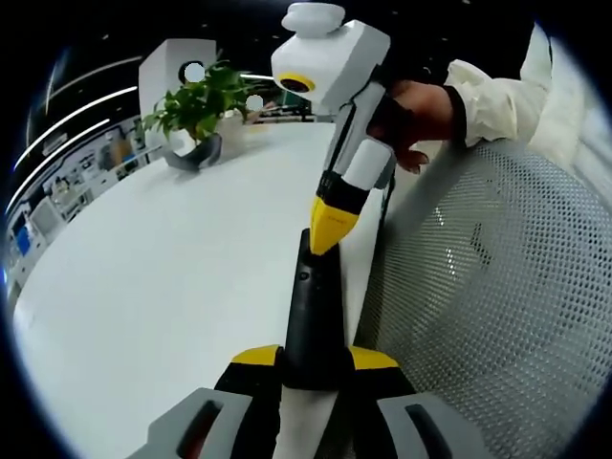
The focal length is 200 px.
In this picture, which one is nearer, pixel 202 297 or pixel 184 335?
pixel 184 335

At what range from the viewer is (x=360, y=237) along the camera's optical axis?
0.22 metres

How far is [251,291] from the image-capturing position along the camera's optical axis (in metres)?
0.17

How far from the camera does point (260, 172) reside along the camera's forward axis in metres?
0.40

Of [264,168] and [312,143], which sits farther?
[312,143]

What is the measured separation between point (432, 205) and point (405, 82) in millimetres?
112

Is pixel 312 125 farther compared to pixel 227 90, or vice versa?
pixel 312 125

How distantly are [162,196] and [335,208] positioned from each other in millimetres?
423

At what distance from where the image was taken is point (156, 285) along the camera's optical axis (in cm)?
16.6

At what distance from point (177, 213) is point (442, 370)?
0.39 metres

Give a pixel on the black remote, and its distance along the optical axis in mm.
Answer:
(312,306), 128 mm

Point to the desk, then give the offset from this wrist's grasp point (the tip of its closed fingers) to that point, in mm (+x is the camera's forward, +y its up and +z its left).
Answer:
[172, 268], offset (62, 23, 160)

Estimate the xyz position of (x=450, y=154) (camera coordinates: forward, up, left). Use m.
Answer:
(0.154, 0.089, -0.135)

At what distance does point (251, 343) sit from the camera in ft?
0.43

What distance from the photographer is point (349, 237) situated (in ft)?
0.72

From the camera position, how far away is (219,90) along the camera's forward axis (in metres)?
0.39

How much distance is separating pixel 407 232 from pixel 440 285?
0.07 metres

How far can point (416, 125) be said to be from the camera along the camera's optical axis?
0.12m

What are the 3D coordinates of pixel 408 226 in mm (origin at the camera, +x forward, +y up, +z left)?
(185, 18, -92)
